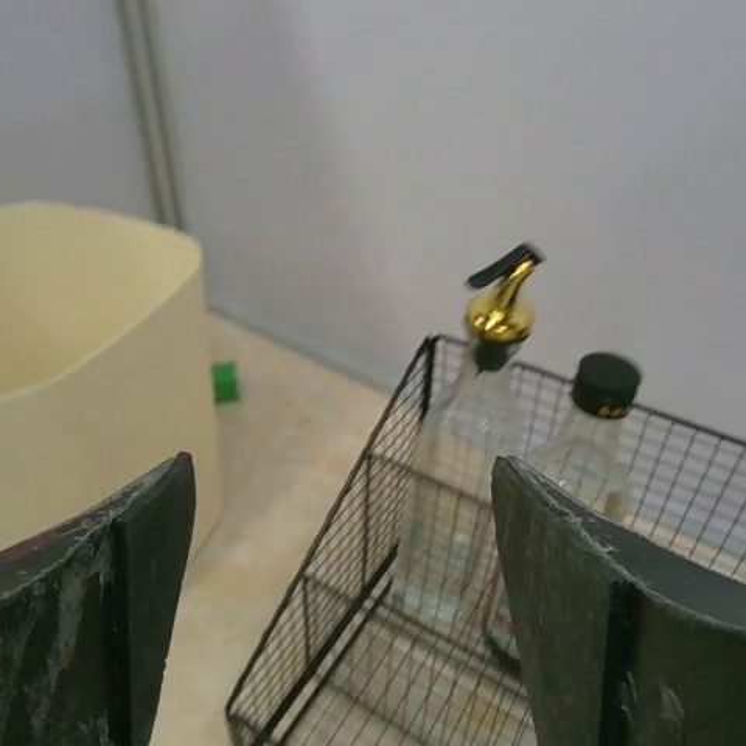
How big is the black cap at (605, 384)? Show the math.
Real size ≈ 3.3 cm
Edge pixels: (595, 416), (616, 355)
Size in the image = √((616 - 595)² + (416 - 355)²) = 65 px
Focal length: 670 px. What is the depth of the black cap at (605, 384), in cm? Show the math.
Depth = focal length · real size / size in the image = 670 · 3.3 / 65 = 34.0 cm
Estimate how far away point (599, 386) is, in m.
0.33
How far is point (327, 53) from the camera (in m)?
0.63
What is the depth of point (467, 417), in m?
0.38
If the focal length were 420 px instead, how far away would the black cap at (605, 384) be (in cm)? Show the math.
Depth = focal length · real size / size in the image = 420 · 3.3 / 65 = 21.3 cm
